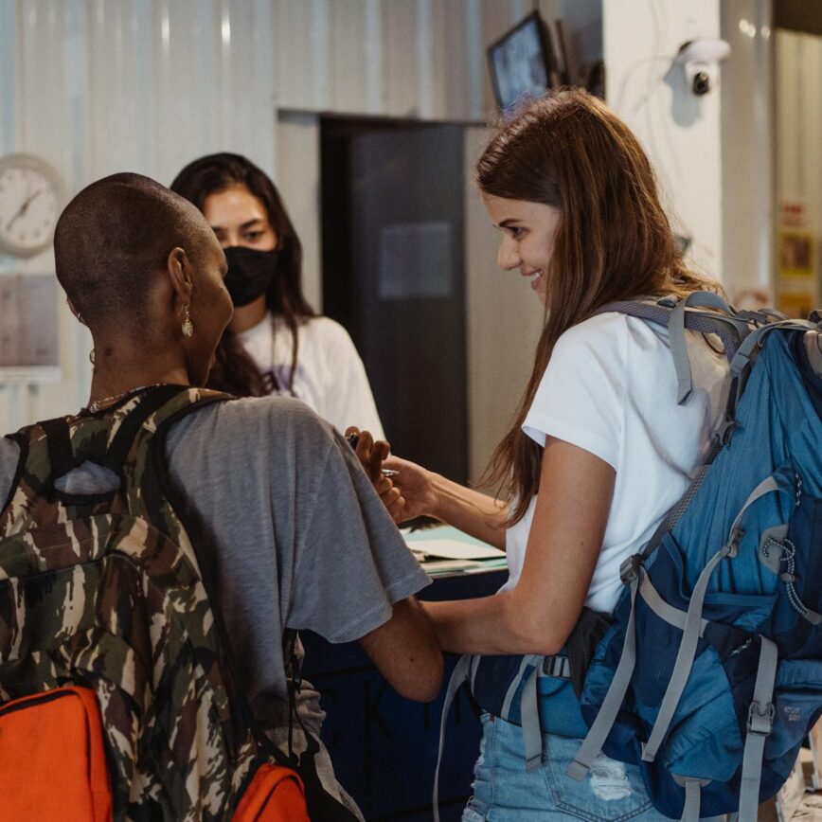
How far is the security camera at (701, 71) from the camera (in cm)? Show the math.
Opposite edges: (722, 39), (694, 95)
True size ≈ 23.4 cm
Size in the image = √((722 - 694)² + (95 - 39)²) = 63 px
Focal length ≈ 1040 px
Distance from the camera = focal length · true size / size in the image = 1040 · 23.4 / 63 = 386.3 cm
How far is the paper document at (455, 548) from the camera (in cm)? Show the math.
Opposite edges: (405, 542), (503, 555)
True size ≈ 21.0 cm
Size in the image = √((503 - 405)² + (555 - 542)²) = 99 px
Distance from the camera = focal length · true size / size in the image = 1040 · 21.0 / 99 = 220.6 cm
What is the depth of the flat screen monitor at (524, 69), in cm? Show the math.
Opposite edges: (536, 10), (502, 115)
True size ≈ 41.0 cm
Size in the image = √((536 - 502)² + (115 - 10)²) = 110 px
Distance from the camera = focal length · true size / size in the image = 1040 · 41.0 / 110 = 387.6 cm
